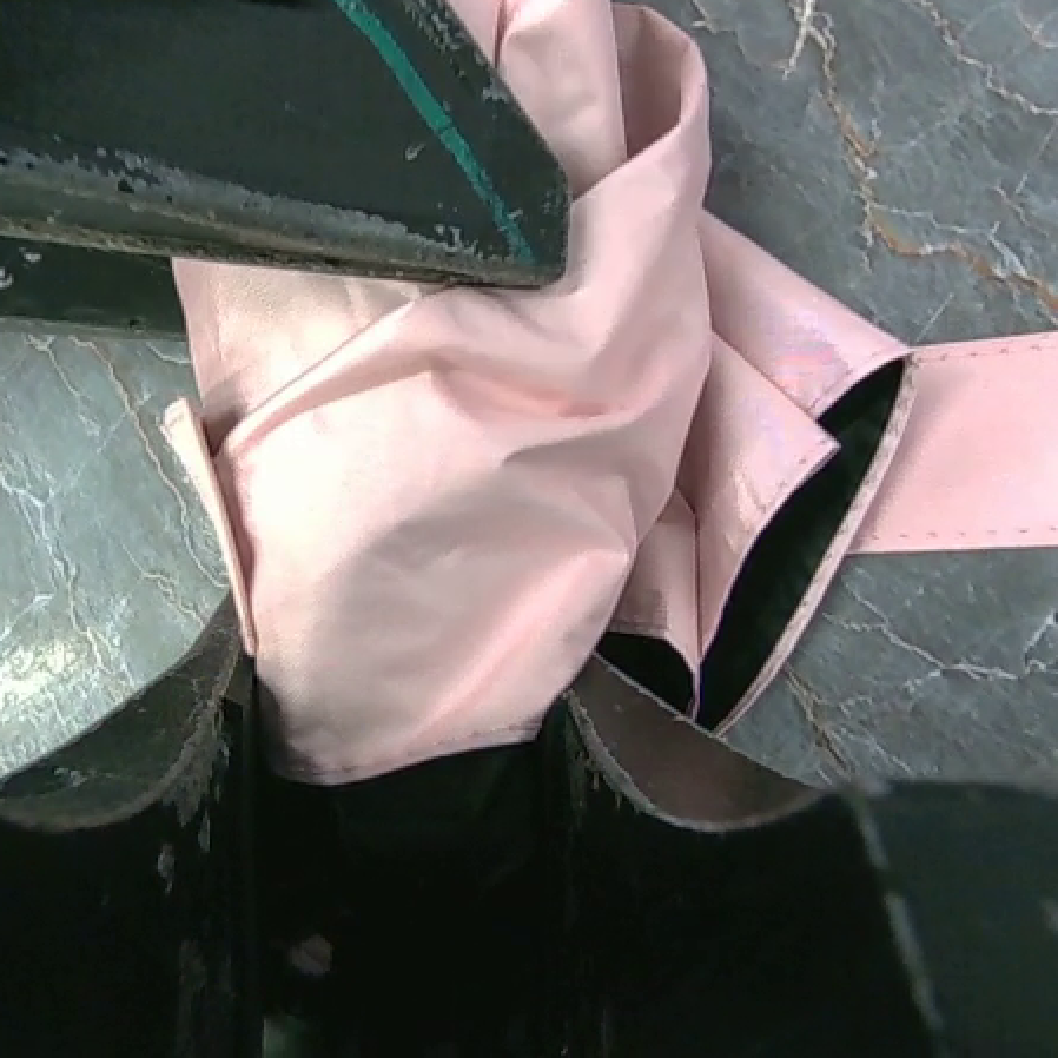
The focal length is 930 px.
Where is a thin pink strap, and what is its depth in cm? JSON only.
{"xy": [1037, 444], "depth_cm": 13.0}
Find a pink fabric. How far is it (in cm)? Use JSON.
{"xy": [455, 481], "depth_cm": 9.8}
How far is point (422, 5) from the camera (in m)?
0.090
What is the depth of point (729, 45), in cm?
14.6
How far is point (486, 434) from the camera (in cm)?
9.9
